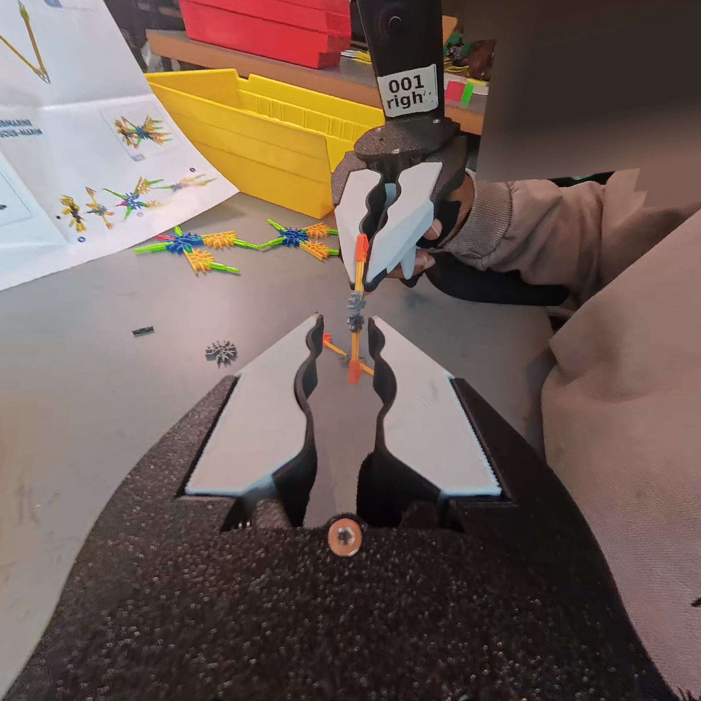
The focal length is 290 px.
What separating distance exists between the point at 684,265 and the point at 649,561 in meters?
0.169

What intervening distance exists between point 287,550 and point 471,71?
4.873ft

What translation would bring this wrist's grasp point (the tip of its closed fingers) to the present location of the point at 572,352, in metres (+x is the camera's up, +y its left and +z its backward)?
(-0.016, -0.179, -0.085)

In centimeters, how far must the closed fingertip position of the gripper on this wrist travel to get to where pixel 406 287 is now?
20.3

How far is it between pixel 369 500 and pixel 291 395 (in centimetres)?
12.5

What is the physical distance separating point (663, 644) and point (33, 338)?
40.3 cm

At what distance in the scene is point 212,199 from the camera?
1.194 feet

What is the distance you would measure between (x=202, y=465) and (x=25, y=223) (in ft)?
1.191

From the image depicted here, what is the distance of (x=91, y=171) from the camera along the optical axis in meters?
0.308

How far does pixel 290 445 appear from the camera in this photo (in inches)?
2.88

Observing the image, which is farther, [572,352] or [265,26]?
[265,26]

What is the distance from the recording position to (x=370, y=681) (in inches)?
1.48

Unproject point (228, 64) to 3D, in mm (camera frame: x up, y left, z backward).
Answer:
(549, 234, -564)

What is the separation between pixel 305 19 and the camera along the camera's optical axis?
1.706 ft

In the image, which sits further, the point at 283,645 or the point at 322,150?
the point at 322,150

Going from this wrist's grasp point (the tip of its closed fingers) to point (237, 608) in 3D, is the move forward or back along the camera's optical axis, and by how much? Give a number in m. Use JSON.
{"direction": "back", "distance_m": 0.109}

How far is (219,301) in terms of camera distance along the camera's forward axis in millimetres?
277

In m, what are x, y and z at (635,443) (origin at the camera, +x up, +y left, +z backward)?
(-0.050, -0.153, -0.158)

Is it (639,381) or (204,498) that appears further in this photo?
(639,381)

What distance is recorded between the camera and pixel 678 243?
0.187 meters

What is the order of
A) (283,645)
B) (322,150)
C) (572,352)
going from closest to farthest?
1. (283,645)
2. (572,352)
3. (322,150)

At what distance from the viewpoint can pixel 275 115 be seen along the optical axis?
51.8 centimetres

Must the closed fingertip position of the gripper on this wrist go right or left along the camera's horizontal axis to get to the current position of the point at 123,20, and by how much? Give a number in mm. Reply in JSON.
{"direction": "left", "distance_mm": 1717}

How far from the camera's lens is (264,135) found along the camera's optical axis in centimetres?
35.2

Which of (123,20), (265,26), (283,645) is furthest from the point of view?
(123,20)

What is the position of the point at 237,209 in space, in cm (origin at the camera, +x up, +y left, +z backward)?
(19.2, 15.3, -39.9)

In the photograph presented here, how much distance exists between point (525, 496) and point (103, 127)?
47.8cm
